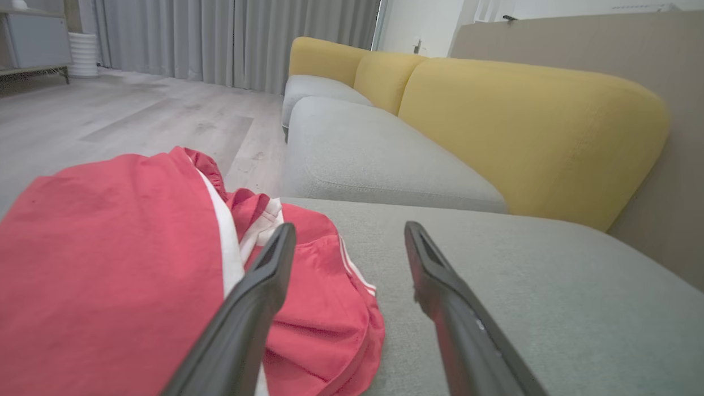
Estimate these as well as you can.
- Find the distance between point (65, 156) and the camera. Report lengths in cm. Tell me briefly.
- About 108 cm from the camera.
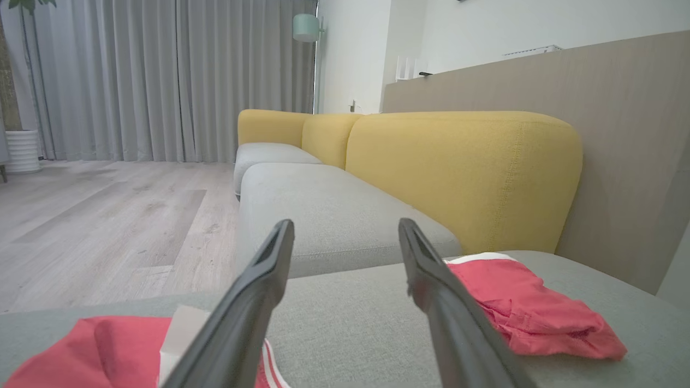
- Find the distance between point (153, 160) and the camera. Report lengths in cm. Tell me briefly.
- About 303 cm from the camera.
